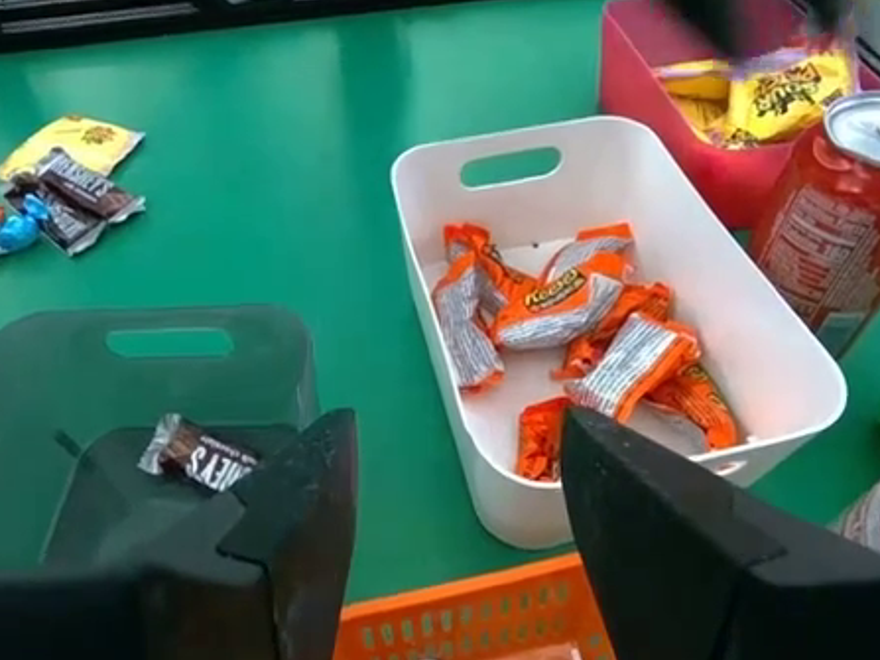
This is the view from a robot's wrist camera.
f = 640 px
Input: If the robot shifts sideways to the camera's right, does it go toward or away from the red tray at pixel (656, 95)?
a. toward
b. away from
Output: a
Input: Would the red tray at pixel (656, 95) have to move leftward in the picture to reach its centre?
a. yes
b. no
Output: a
